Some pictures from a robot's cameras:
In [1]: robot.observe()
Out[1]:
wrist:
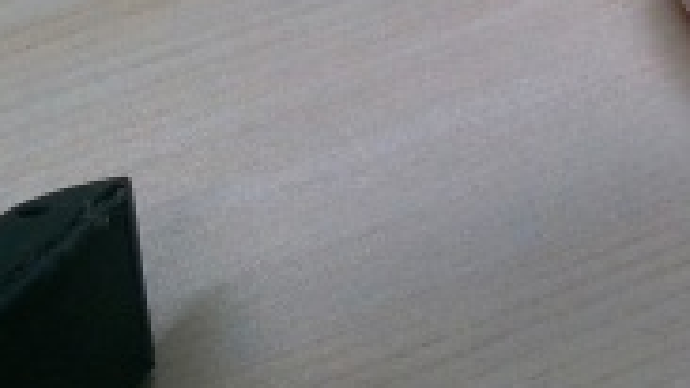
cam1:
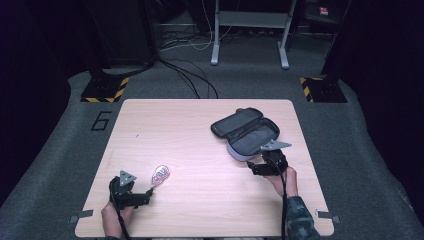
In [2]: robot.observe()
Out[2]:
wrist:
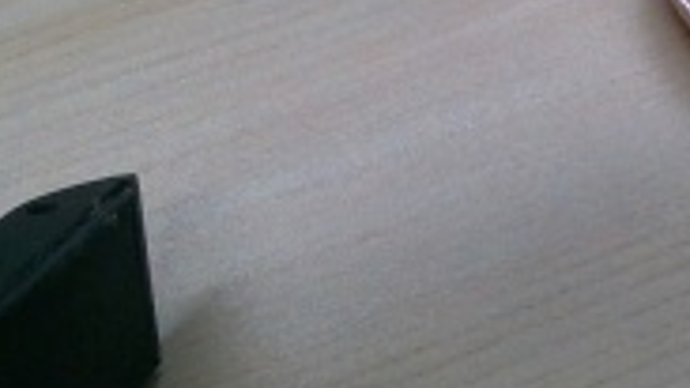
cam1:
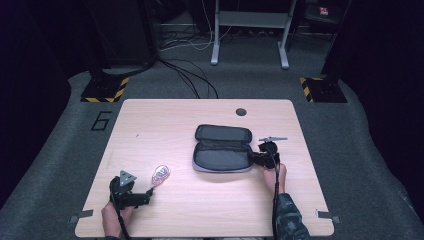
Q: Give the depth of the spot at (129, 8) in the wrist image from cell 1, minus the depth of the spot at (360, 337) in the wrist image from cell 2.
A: 2.5 centimeters
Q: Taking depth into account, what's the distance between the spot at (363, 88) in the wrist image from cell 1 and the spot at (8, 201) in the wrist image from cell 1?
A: 5.0 centimeters
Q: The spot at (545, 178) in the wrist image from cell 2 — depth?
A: 10.7 centimeters
